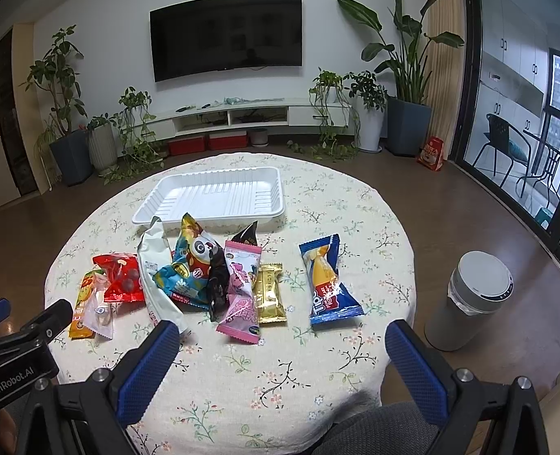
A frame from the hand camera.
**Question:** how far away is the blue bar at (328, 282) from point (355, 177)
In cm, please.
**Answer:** Roughly 156.9 cm.

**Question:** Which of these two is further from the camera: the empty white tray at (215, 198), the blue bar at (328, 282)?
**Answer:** The empty white tray.

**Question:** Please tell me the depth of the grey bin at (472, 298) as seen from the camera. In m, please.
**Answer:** Roughly 0.488 m.

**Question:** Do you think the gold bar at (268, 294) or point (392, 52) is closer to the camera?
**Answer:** The gold bar at (268, 294).

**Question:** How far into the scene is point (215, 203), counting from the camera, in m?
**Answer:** Roughly 0.487 m.

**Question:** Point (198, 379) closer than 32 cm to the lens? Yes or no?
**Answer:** Yes.

